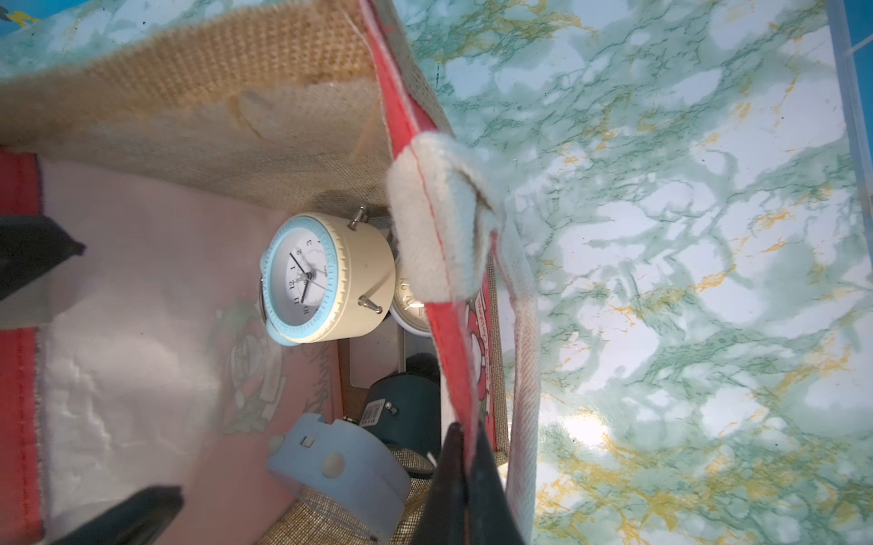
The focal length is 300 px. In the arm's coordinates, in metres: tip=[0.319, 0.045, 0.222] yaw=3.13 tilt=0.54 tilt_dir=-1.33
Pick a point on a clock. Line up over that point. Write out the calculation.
Clock: at (325, 260)
Going straight down, the gripper lands at: (484, 333)
Offset right in the image ≈ -0.100 m
Offset up in the image ≈ 0.061 m
Image right, in the arm's axes = (cos(yaw), sin(yaw)) = (cos(3.13), sin(3.13)) = (-1.000, 0.012)
Image up, in the arm's axes = (-sin(yaw), cos(yaw)) = (-0.012, -1.000)
Move = offset right × image right + offset up × image up = -0.100 × (-1.000, 0.012) + 0.061 × (-0.012, -1.000) = (0.099, -0.062) m
New position = tip + move = (0.319, 0.045) + (0.099, -0.062) = (0.418, -0.017) m
Length of the move = √(0.099² + (-0.062)²) = 0.117 m
Lined up to begin with (within 0.02 m)? 0.117 ≥ 0.02, so no
